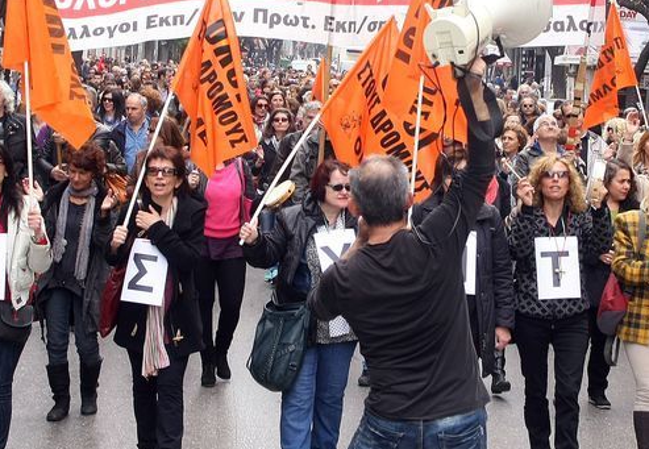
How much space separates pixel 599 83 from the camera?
15142mm

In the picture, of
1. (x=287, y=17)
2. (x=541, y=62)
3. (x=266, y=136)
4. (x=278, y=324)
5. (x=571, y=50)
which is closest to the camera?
(x=278, y=324)

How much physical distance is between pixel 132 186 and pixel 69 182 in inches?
33.6

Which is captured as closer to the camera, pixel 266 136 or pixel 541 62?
pixel 266 136

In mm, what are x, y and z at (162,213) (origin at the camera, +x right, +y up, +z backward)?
(-800, 58, -6780)

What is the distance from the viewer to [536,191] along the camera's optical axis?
7139 millimetres

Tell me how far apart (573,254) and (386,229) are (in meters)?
2.69

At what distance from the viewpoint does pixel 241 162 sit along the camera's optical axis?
9.07 metres

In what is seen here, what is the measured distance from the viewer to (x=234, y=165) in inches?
352

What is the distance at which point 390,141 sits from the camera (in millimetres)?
8566

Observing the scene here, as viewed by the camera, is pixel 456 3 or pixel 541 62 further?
pixel 541 62

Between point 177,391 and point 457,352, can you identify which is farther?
point 177,391

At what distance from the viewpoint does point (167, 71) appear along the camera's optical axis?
84.8 ft

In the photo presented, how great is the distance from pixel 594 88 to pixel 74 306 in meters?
9.17

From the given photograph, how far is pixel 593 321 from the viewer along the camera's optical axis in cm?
796

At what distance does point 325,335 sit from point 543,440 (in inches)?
49.6

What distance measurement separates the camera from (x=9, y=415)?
22.1ft

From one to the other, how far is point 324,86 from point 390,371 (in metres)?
5.49

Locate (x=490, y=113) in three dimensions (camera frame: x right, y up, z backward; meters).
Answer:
(0.53, 0.35, -4.27)

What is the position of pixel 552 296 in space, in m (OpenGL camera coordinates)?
(1.15, -0.36, -6.77)

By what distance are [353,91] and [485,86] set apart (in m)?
4.34

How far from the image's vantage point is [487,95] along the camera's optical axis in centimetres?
432

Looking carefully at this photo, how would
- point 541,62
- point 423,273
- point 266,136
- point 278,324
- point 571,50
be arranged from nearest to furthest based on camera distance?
point 423,273
point 278,324
point 266,136
point 571,50
point 541,62
